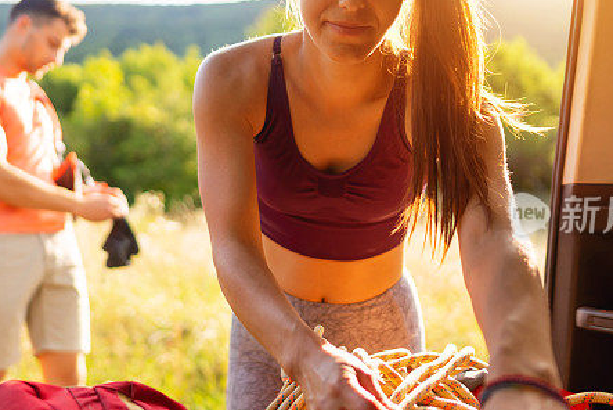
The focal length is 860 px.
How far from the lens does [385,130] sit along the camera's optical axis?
1781 mm

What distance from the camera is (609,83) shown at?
2077mm

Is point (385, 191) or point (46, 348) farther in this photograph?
point (46, 348)

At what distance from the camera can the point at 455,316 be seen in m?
6.66

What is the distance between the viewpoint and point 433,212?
5.30ft

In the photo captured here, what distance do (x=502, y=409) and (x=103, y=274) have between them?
7.39 meters

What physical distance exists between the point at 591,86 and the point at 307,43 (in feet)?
2.50

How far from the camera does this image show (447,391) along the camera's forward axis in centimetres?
126

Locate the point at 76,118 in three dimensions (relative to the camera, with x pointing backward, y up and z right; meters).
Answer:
(-17.73, 1.81, -4.80)

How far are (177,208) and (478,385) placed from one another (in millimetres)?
9150

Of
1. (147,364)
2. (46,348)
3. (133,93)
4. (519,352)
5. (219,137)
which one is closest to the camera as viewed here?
(519,352)

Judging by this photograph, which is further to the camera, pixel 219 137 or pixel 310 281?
pixel 310 281

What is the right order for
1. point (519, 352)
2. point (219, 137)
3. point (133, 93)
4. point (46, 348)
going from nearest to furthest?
point (519, 352) → point (219, 137) → point (46, 348) → point (133, 93)

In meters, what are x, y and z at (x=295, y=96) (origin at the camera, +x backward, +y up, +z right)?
(-1.76, 0.22, -0.02)

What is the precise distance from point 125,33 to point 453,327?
18340 millimetres

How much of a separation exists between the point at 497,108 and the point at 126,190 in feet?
54.0

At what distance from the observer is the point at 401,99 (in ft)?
5.88

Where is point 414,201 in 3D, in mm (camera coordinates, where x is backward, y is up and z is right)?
(-1640, 6, 203)

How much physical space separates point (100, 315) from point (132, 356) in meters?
0.96

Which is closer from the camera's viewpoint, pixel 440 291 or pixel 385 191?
pixel 385 191

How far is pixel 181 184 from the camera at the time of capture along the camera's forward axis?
1748 cm

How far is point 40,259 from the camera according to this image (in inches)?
137

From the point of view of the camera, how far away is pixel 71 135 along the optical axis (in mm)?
17709
